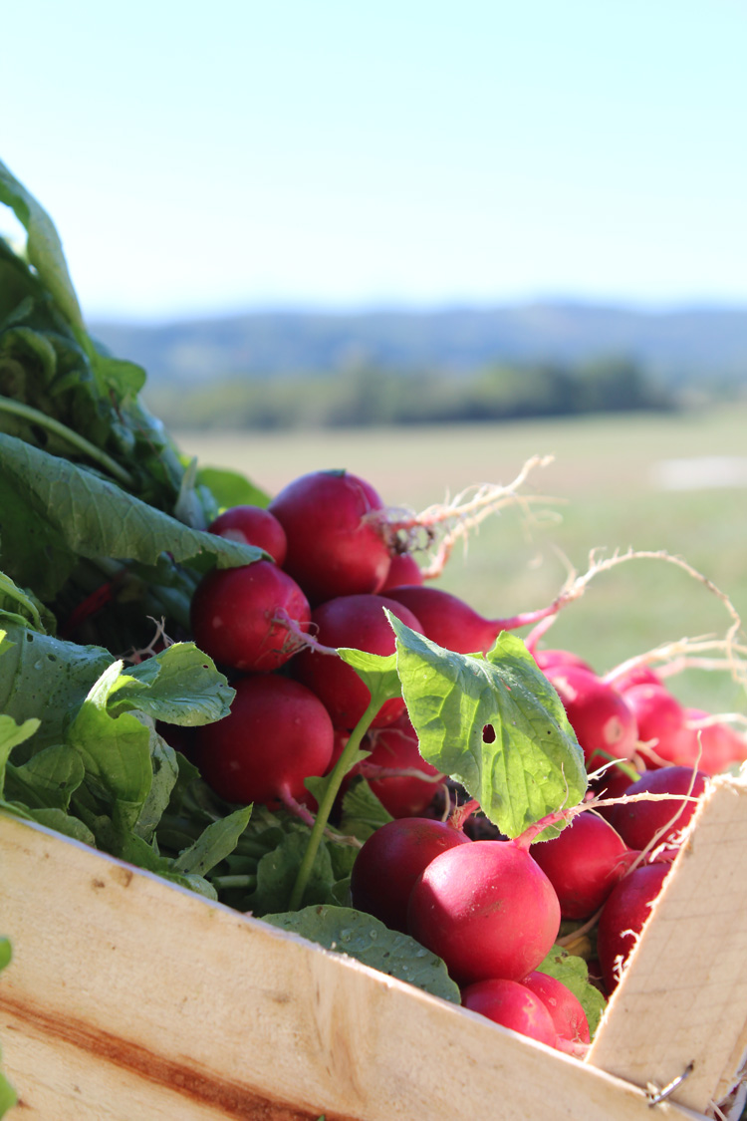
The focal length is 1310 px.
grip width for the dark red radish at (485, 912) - 1.1 inches
